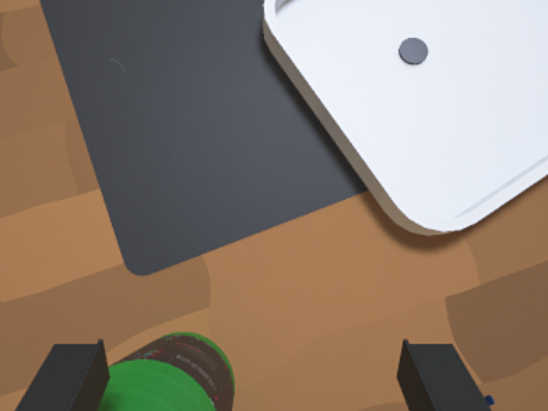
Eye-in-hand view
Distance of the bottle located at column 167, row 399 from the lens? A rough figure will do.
It's 13 centimetres away.
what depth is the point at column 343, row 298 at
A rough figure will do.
Roughly 24 centimetres.
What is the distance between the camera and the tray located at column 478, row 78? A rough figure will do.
Depth: 27 centimetres.
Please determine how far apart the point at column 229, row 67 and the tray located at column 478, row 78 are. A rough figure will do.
16 centimetres or so.
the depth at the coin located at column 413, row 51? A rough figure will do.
It's about 27 centimetres away.
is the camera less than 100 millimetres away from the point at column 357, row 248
No.
